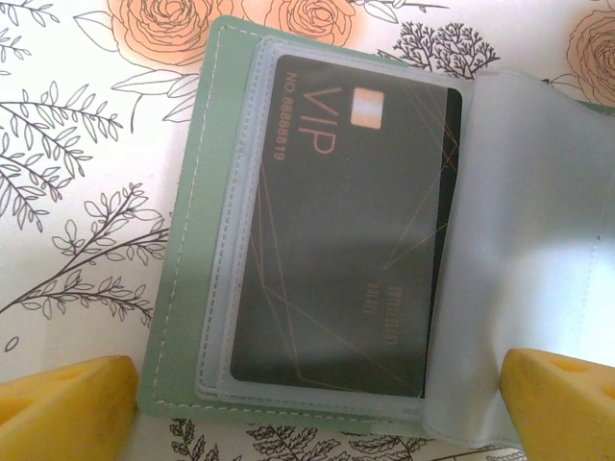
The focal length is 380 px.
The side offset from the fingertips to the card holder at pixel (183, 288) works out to thirty-three millimetres to the left.
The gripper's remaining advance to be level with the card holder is seven millimetres.
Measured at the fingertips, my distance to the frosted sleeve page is seventy millimetres.
